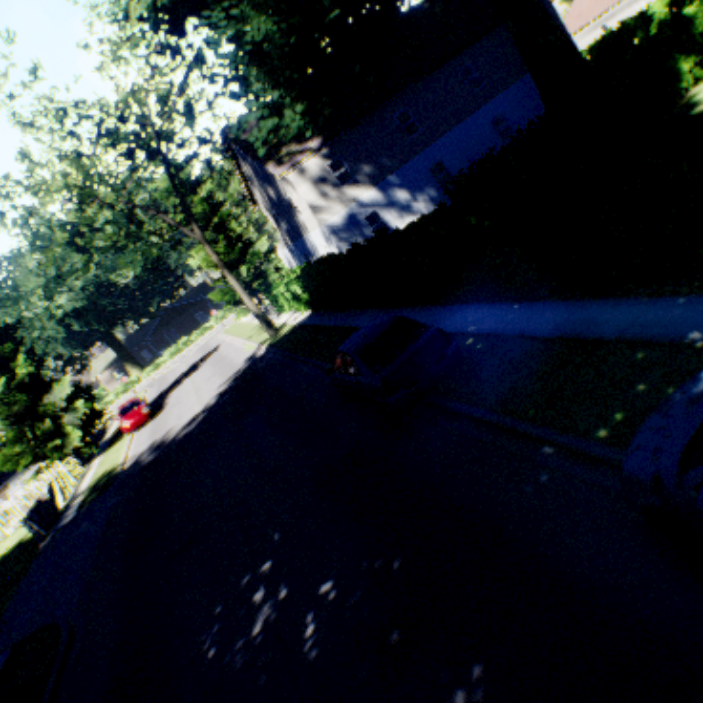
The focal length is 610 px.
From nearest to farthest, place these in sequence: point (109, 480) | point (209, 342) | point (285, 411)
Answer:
point (285, 411) → point (109, 480) → point (209, 342)

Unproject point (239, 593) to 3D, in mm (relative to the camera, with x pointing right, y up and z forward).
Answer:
(-1875, -4020, 10561)

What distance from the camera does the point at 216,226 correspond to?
4970 centimetres

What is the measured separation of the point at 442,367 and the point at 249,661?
5930mm

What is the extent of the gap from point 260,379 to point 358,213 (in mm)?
12141

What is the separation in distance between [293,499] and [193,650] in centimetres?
338

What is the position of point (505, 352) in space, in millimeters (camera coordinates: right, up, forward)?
(2938, 6, 11676)

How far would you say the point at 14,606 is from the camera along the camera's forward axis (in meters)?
19.7

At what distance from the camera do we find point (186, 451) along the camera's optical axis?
2318cm

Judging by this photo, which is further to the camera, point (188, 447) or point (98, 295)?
point (98, 295)

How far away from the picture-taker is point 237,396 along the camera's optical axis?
26.3m

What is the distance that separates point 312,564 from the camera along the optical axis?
32.1 feet

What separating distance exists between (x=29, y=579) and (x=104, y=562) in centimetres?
616

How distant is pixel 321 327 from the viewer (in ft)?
88.5

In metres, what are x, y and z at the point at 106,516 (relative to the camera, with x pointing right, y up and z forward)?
(-8.75, -5.82, 22.34)

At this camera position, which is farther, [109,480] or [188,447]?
[109,480]

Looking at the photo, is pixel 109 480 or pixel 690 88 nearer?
pixel 690 88

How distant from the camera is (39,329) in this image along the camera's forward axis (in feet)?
227

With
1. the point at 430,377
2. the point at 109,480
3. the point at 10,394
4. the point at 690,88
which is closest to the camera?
the point at 430,377

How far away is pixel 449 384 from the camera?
1208 cm

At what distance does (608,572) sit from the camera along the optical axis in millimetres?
5959

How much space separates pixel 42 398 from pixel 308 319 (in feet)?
60.5

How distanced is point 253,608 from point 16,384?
3291cm
